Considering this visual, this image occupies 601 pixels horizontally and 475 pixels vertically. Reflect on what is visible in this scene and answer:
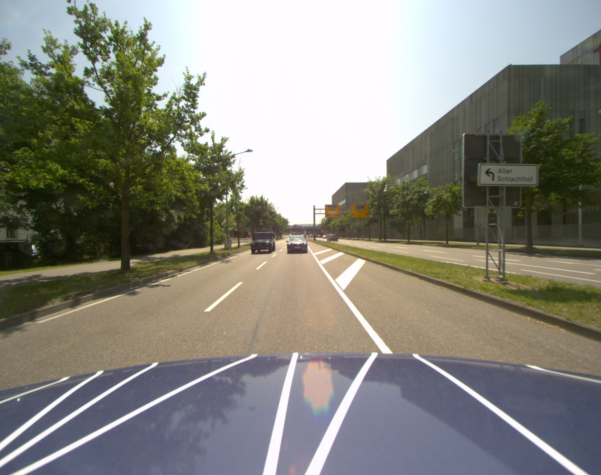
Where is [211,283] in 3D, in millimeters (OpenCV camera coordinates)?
(-3159, 1648, 8208)

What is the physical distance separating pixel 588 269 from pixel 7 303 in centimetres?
2022

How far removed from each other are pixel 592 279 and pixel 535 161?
15604 millimetres

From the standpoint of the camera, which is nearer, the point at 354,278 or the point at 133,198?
the point at 354,278

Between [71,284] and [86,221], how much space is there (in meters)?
9.10

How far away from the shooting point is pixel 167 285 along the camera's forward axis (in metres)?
8.21

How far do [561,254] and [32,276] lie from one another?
97.0 feet

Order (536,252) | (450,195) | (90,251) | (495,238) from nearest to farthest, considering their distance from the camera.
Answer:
(536,252)
(90,251)
(450,195)
(495,238)

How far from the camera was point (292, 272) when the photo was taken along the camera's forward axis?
33.8 feet

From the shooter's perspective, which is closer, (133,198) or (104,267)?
(133,198)

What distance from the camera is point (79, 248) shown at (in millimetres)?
19623

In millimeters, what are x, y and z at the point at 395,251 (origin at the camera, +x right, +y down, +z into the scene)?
(8154, 1216, 20296)

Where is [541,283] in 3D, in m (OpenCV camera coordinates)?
(7.41, 1.43, 7.37)

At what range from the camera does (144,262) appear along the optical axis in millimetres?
14331

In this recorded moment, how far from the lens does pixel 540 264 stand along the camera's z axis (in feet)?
39.6

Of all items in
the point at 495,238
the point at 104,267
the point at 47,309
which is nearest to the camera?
the point at 47,309

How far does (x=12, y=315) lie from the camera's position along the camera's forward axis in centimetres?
471

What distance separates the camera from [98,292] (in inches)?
259

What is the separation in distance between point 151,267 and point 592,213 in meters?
56.4

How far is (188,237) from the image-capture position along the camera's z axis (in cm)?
3342

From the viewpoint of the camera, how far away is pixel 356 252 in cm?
1682

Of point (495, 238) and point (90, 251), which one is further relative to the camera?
point (495, 238)

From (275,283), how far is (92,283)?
634 centimetres
